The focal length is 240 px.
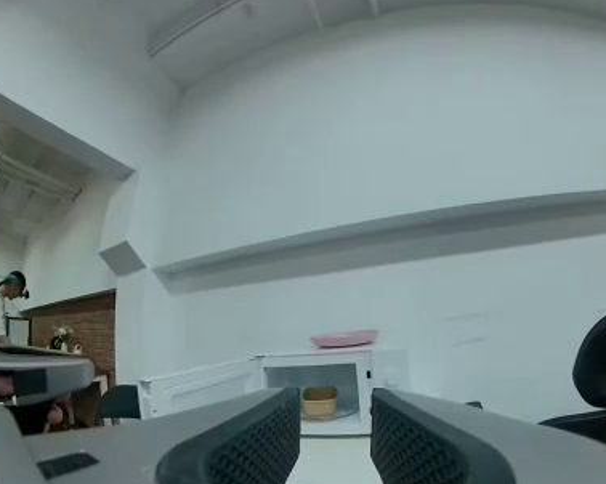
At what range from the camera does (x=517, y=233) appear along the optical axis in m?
0.819

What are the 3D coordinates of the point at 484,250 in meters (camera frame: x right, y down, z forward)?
(0.777, 0.023, 0.863)

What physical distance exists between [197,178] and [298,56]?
42.32 inches

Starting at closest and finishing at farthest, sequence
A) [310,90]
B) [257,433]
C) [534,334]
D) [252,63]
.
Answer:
1. [257,433]
2. [534,334]
3. [310,90]
4. [252,63]

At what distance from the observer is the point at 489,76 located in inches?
36.06

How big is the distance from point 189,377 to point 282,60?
76.22 inches

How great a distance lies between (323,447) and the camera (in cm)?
50.6

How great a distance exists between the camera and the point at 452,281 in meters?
0.888

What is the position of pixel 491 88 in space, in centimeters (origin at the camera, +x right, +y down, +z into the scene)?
(90.3, -79.9, 89.5)

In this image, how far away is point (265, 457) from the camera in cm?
7.1

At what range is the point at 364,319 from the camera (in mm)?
996

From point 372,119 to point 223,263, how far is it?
1.119 m

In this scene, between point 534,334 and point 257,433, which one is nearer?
point 257,433

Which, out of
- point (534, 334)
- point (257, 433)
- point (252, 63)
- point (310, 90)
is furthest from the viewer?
point (252, 63)

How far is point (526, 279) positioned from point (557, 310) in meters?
0.198

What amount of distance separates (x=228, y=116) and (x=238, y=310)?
1263mm

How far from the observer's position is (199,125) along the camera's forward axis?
1668 mm

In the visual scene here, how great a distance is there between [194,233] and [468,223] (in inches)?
55.44

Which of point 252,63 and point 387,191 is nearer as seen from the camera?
point 387,191

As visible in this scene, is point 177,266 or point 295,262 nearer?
point 295,262

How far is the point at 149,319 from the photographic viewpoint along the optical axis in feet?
4.377

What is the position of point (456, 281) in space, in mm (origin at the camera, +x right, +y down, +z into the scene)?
(643, 157, 882)

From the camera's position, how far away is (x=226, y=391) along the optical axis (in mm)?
530
